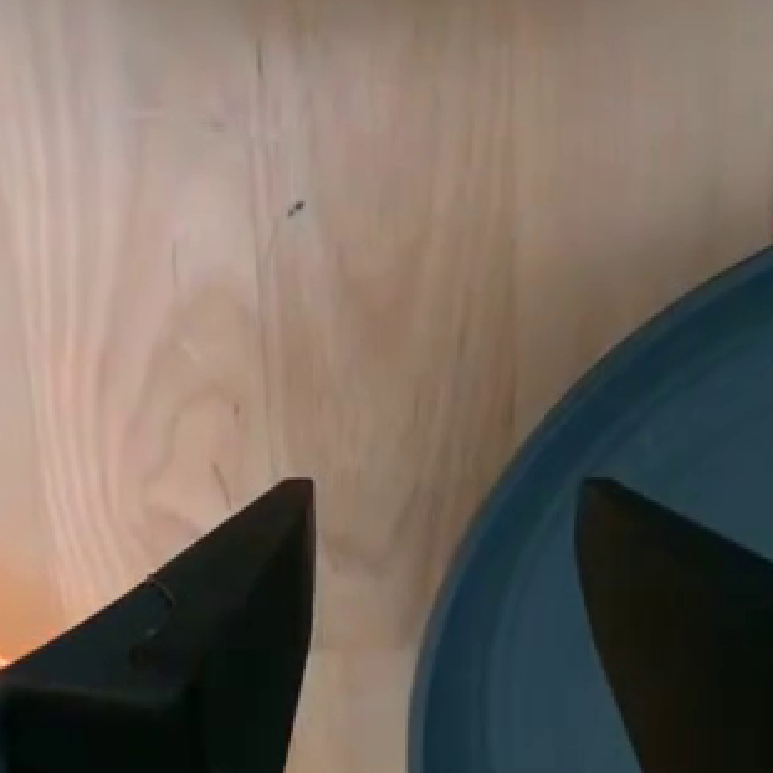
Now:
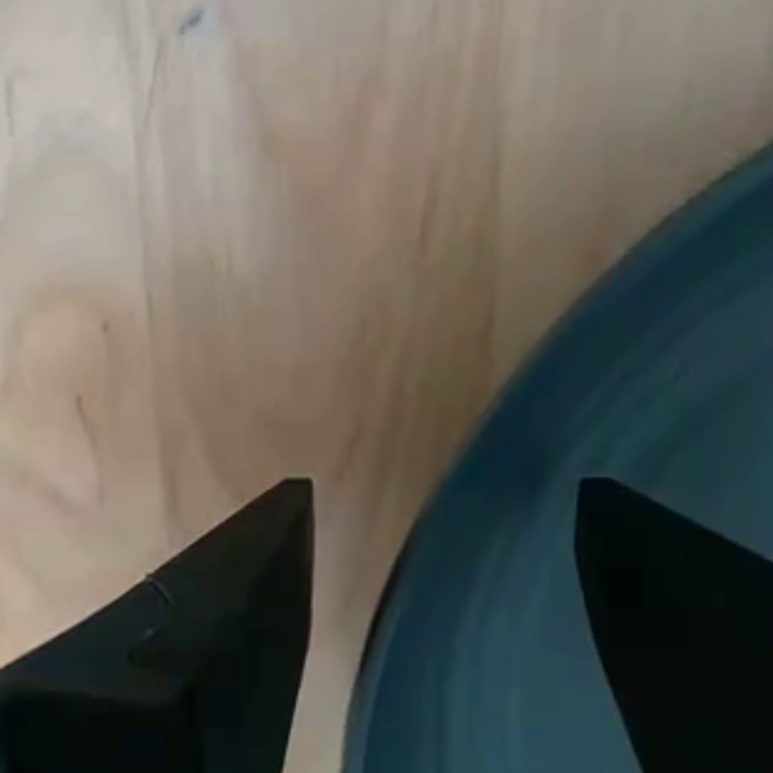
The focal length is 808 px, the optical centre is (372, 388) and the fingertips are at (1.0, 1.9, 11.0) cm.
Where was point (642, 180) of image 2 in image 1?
[620, 294]
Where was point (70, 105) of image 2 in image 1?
[215, 263]
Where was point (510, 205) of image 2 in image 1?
[522, 320]
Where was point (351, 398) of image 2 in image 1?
[411, 462]
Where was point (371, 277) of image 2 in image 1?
[423, 374]
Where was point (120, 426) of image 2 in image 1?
[243, 483]
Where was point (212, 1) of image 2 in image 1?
[310, 194]
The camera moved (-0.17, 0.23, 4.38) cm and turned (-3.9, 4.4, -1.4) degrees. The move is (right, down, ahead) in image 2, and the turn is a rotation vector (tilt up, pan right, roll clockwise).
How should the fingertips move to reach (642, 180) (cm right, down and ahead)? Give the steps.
In image 1: (620, 294)
Lens distortion: small
Corrected for the turn = (620, 294) rotated by (3.9, -4.4, 1.4) degrees = (558, 246)
Disparity in x = 558 - 642 = -84 px
Pixels from centre = 558 - 372 = 186 px
Depth = (focal length * move right - pixels from centre * move ahead) / disparity = (808 * (-0.17) - 186 * 4.38) / (-84) = (-137.36 - 814.68) / (-84) = -952.04 / (-84) = 11.3 cm
Right of the camera = (x - centre x) * depth / focal length = (642 - 372) * 11.3 / 808 = 3.8 cm
Down from the camera = (y - centre y) * depth / focal length = (180 - 388) * 11.3 / 808 = -2.9 cm
Offset = (right, down, depth) - fingertips = (3.8, -2.9, 11.3) - (1.0, 1.9, 11.0) = (2.8, -4.8, 0.3) cm
Between the fingers? no
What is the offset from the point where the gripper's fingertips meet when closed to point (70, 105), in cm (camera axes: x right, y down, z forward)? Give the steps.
In image 1: (215, 263)
Lens distortion: small
Corrected for the turn = (215, 263) rotated by (3.9, -4.4, 1.4) degrees = (151, 198)
Disparity in y = 198 - 105 = 93 px
Pixels from centre = 198 - 388 = -190 px
Depth = (focal length * move down - pixels from centre * move ahead) / disparity = (808 * 0.23 - (-190) * 4.38) / 93 = (185.84 - (-832.2)) / 93 = 1018.04 / 93 = 10.9 cm
Right of the camera = (x - centre x) * depth / focal length = (70 - 372) * 10.9 / 808 = -4.1 cm
Down from the camera = (y - centre y) * depth / focal length = (105 - 388) * 10.9 / 808 = -3.8 cm
Offset = (right, down, depth) - fingertips = (-4.1, -3.8, 10.9) - (1.0, 1.9, 11.0) = (-5.1, -5.7, -0.1) cm
Between the fingers? no
